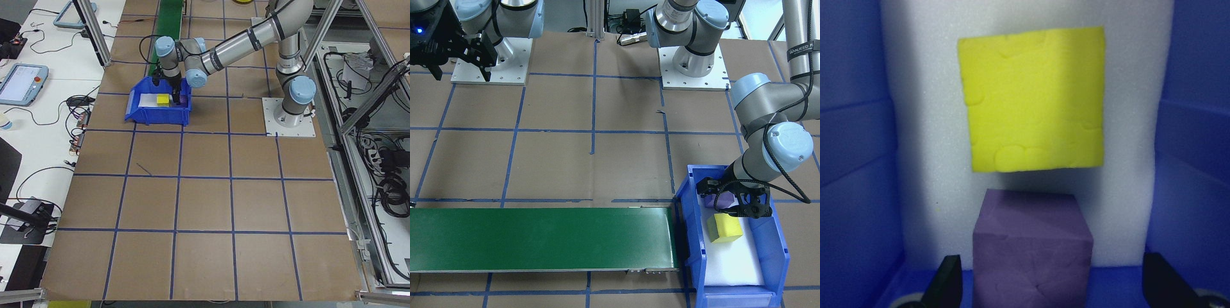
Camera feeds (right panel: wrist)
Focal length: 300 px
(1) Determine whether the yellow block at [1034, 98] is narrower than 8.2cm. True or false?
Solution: True.
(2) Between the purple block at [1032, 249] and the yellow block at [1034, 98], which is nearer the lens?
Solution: The yellow block, it seems.
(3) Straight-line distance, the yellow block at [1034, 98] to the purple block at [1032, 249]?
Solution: Close to 74mm.
